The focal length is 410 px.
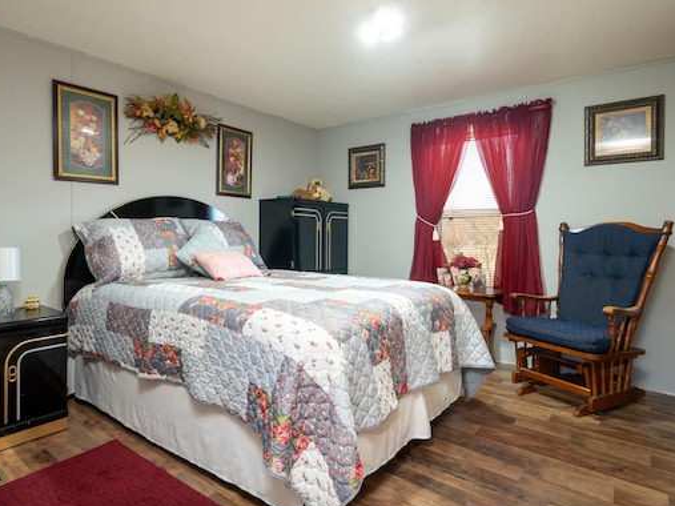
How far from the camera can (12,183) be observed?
2.46 meters

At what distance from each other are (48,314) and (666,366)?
13.7 feet

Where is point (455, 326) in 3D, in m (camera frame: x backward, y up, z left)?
(-2.53, -0.44, -0.70)

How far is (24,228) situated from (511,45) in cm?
343

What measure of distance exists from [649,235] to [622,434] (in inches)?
54.0

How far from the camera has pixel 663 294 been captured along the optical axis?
3221 millimetres

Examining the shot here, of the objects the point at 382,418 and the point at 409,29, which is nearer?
the point at 382,418

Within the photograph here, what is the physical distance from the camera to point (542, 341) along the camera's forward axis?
2.94 m

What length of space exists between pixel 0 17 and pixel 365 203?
3.39m

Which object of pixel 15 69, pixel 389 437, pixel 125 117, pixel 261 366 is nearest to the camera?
pixel 261 366

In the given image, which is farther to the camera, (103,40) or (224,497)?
(103,40)

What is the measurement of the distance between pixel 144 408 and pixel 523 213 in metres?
3.30

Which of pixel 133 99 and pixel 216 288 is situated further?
pixel 133 99

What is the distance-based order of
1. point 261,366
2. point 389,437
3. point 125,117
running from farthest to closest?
point 125,117, point 389,437, point 261,366

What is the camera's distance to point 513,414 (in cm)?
272

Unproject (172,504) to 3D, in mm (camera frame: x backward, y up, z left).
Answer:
(-1667, -1040, 687)

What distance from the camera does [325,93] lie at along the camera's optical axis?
3760 millimetres

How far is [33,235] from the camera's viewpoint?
2.57m

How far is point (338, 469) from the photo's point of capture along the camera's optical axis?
1.41 metres

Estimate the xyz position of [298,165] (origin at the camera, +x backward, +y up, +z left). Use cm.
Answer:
(-479, 101, 46)

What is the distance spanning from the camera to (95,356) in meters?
2.35

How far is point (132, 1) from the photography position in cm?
220

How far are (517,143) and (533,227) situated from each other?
2.45 ft
